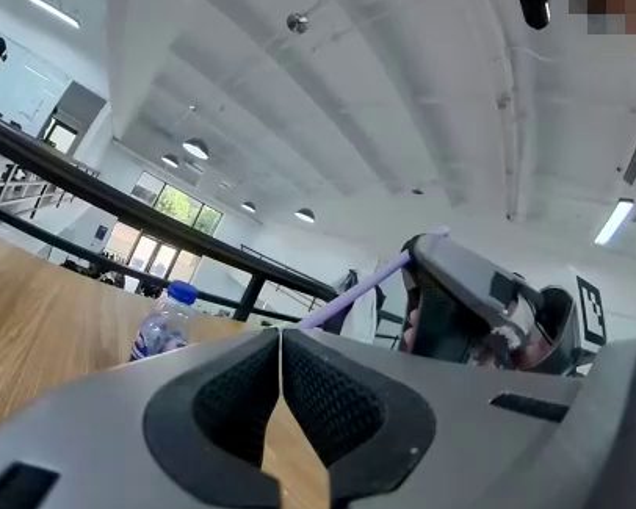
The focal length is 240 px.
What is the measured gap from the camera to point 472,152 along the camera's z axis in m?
3.470

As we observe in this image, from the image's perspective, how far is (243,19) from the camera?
2200mm

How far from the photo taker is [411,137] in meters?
3.758

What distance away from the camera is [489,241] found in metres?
4.620

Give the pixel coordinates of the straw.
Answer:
(362,290)

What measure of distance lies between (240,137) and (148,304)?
5.674 meters

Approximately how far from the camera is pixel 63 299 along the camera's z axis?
344mm

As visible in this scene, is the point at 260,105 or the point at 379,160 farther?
the point at 379,160

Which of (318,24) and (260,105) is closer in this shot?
(318,24)

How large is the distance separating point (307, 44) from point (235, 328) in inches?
142.94

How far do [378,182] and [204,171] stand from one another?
4796 mm

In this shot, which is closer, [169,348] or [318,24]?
[169,348]

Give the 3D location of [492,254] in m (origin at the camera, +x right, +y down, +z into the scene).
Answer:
(3.646, 0.094, 4.532)

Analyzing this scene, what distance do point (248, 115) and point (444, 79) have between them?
373.7 centimetres

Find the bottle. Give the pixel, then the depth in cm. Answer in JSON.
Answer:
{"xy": [162, 324], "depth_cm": 26.4}

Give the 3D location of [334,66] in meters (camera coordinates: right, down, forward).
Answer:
(0.334, -2.728, 2.846)

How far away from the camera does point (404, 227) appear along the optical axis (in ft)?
19.477

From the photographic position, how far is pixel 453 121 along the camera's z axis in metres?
3.040

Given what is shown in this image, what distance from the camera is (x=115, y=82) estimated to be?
190.3 cm
